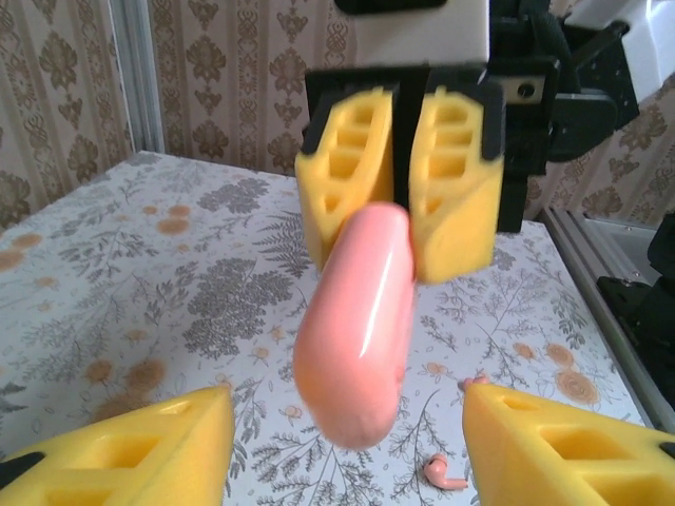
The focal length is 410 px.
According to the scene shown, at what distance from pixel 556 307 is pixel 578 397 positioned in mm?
137

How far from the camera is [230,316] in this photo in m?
0.415

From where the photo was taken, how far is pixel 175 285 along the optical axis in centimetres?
44.4

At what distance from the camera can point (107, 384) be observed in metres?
0.334

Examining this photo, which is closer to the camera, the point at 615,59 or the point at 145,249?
the point at 615,59

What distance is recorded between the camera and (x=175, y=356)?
0.365m

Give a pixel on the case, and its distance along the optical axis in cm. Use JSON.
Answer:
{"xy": [353, 348], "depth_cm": 7.9}

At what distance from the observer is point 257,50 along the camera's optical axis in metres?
0.653

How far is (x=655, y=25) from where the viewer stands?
0.721 ft

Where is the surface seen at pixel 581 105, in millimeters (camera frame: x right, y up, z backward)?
(127, 78, -214)

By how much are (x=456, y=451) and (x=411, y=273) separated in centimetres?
27.6

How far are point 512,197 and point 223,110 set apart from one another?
65.6cm

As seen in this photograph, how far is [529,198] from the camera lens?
0.725 m

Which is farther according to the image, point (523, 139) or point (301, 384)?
point (523, 139)

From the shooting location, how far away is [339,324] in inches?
3.18

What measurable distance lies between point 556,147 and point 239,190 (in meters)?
0.497

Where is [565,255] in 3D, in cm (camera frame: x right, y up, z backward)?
(33.4, -0.3, -60.7)

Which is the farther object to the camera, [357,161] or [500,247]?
[500,247]
